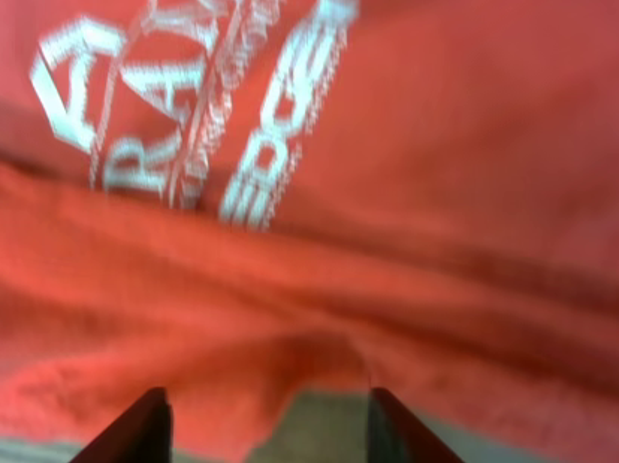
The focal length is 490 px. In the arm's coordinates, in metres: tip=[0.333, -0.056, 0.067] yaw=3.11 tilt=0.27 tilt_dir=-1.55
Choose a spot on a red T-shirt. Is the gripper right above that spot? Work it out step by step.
Red T-shirt: pixel (239, 187)
Going straight down, the gripper lands at: (273, 293)
Offset right in the image ≈ -0.012 m
Offset up in the image ≈ 0.038 m
Image right, in the arm's axes = (cos(yaw), sin(yaw)) = (cos(3.11), sin(3.11)) = (-1.000, 0.032)
Image up, in the arm's axes = (-sin(yaw), cos(yaw)) = (-0.032, -1.000)
Move = offset right × image right + offset up × image up = -0.012 × (-1.000, 0.032) + 0.038 × (-0.032, -1.000) = (0.011, -0.038) m
Goal = tip + move = (0.333, -0.056) + (0.011, -0.038) = (0.344, -0.094) m
Length of the move = √(0.011² + (-0.038)²) = 0.040 m
Lined up (within 0.02 m)? 0.040 ≥ 0.02, so no
